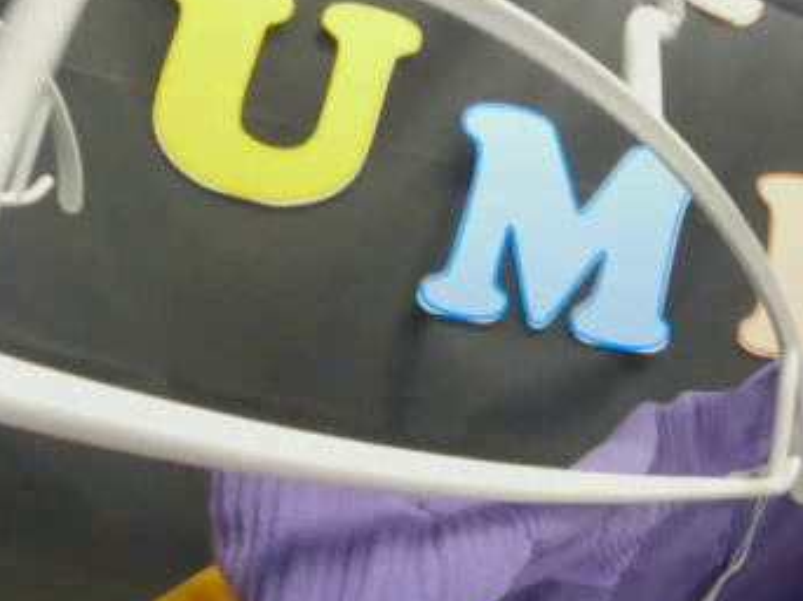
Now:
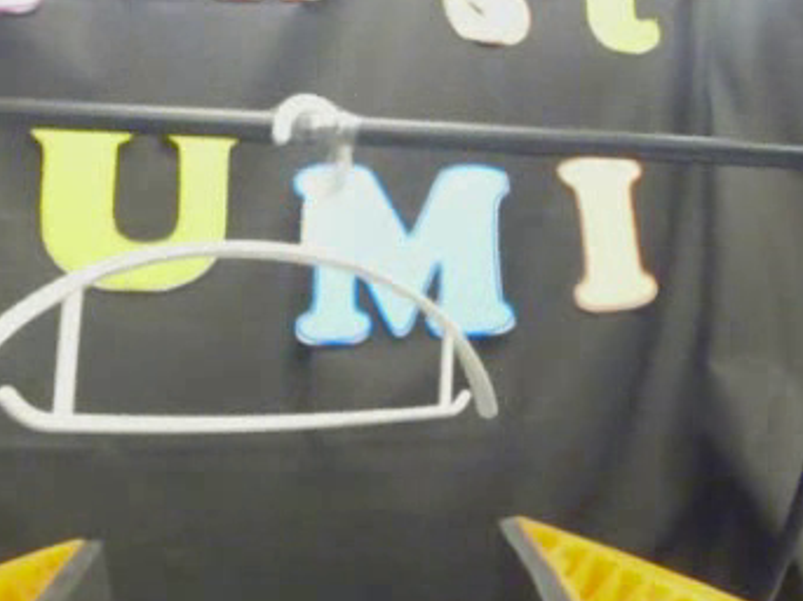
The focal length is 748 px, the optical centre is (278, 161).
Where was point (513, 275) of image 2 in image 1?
[679, 290]
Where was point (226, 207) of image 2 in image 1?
[376, 128]
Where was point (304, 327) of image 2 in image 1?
[428, 291]
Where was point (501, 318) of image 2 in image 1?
[654, 335]
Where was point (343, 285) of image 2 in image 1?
[490, 249]
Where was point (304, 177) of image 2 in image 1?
[477, 114]
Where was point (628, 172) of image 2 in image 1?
out of view
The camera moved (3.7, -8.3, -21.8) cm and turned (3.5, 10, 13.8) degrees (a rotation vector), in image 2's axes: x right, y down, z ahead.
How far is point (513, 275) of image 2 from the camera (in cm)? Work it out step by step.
Match in image 1: (679, 290)
Lens distortion: too large to triangulate
Depth by eye ~ 123.3 cm
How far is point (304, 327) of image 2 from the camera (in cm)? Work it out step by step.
Match in image 1: (428, 291)
Lens distortion: too large to triangulate
Depth by eye ~ 113.7 cm
